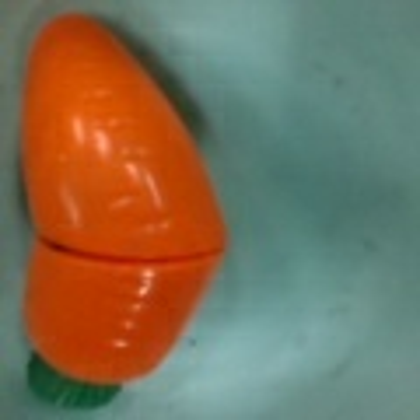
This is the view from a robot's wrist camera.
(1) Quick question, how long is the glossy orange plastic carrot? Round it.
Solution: At full length, the glossy orange plastic carrot measures close to 6 cm.
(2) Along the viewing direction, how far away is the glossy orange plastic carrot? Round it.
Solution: Measured from the camera, the glossy orange plastic carrot is 9 cm away.
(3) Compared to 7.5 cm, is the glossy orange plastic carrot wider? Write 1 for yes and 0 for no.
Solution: 0
